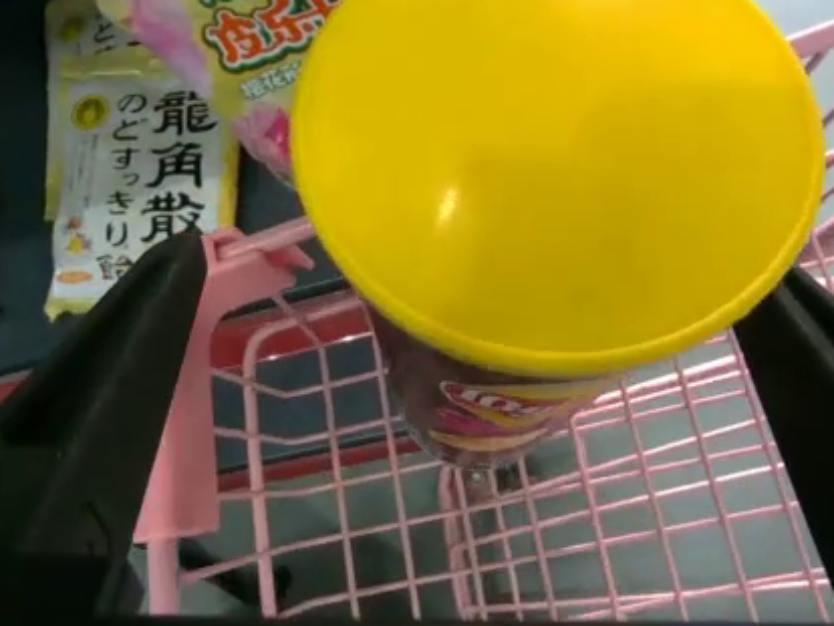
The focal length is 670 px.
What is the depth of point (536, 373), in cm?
7.8
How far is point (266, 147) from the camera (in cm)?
37.0
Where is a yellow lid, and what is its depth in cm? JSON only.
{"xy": [552, 135], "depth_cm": 8.3}
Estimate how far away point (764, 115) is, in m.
0.081
